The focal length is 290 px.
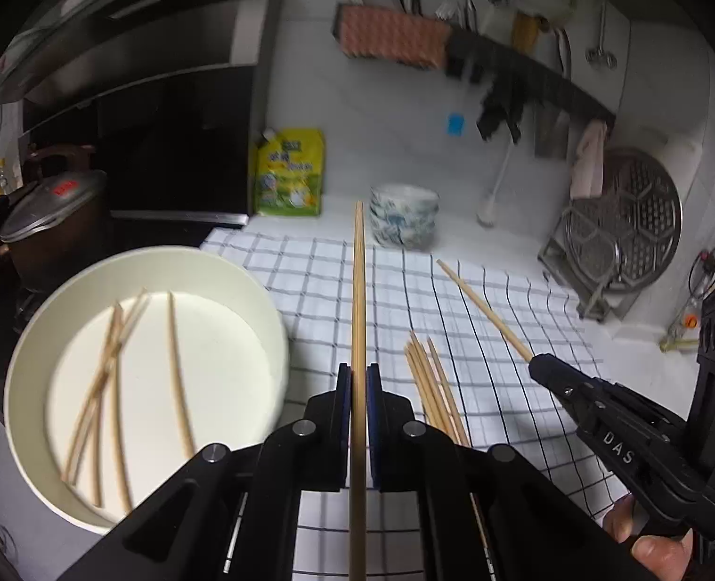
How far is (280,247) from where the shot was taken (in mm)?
432

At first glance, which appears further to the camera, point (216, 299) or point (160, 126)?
point (160, 126)

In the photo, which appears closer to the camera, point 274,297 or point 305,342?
point 305,342

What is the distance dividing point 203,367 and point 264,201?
0.38 m

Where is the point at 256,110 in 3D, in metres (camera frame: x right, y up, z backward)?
(-0.173, 0.313, -0.407)

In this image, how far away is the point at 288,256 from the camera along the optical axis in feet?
1.38

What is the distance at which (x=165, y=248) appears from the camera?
269mm

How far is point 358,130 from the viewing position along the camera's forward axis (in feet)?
1.59

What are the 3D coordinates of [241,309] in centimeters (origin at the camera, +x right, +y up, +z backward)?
(-12.0, -1.9, -28.2)

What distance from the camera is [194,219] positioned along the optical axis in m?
0.50

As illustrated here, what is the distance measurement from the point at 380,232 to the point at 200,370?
0.35 metres

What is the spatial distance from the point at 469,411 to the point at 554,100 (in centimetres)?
55.4

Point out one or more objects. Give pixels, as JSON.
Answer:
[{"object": "checked cloth", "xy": [476, 313]}, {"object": "cream basin", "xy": [33, 360]}]

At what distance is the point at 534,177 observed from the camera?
506mm

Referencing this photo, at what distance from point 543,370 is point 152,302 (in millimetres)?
382

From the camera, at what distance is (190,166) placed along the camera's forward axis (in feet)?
1.44

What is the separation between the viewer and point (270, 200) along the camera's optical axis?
52.6 cm

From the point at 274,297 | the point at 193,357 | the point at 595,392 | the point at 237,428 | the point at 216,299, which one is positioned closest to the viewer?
the point at 595,392
